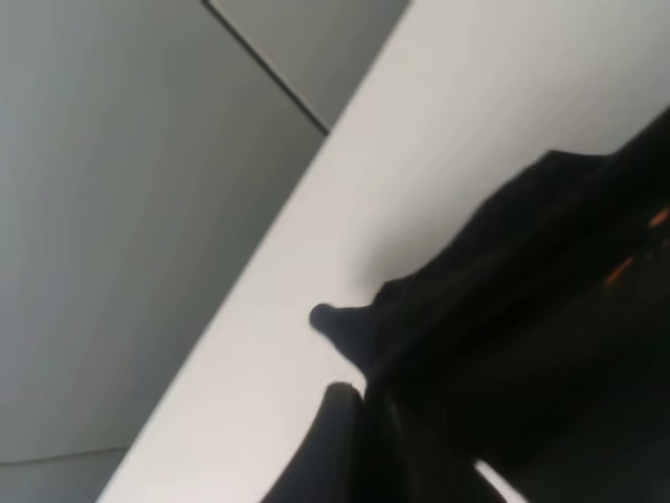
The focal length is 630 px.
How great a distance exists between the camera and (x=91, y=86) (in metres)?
0.470

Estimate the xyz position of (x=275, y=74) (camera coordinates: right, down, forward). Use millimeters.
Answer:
(-58, -172, 636)

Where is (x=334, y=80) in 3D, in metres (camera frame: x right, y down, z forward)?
(0.001, -0.181, 0.688)

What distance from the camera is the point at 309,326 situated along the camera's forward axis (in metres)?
0.393

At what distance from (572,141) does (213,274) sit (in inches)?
15.46

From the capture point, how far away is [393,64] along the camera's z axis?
0.407m

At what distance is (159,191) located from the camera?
0.554 m

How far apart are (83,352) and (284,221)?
24.5 centimetres

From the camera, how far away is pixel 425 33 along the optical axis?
1.323ft

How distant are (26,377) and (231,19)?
342mm

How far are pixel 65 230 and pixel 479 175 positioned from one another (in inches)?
12.35

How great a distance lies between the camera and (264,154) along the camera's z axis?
653 millimetres

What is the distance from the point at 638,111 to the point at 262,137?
1.240 feet

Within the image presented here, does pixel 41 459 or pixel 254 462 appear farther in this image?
pixel 41 459

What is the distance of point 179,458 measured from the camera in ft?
1.333

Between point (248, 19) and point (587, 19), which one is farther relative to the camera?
point (248, 19)

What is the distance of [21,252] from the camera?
0.466 meters

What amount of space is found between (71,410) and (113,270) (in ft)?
0.415

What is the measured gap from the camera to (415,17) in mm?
408

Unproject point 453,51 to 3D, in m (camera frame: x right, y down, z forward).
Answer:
(0.074, -0.121, 0.394)
